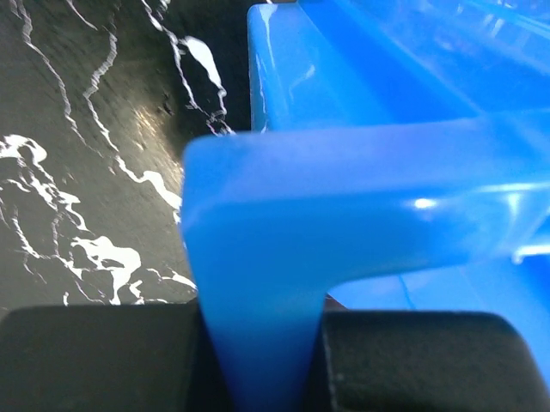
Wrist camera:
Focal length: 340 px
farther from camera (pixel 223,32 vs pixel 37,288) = pixel 37,288
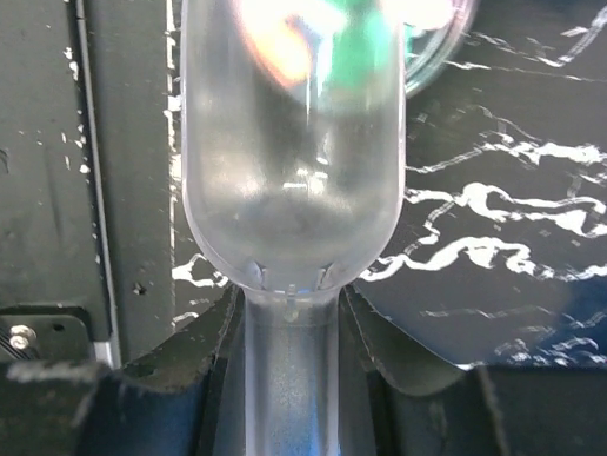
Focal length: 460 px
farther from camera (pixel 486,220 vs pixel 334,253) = pixel 486,220
